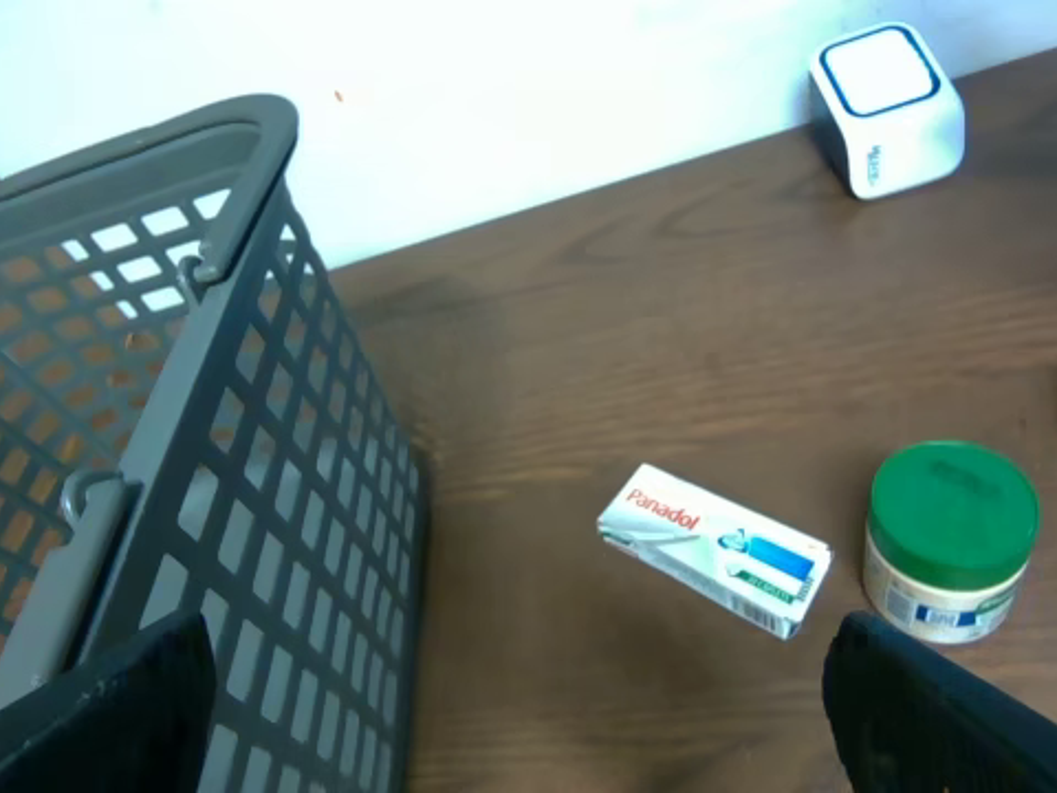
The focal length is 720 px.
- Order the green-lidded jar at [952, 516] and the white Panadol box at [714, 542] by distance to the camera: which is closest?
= green-lidded jar
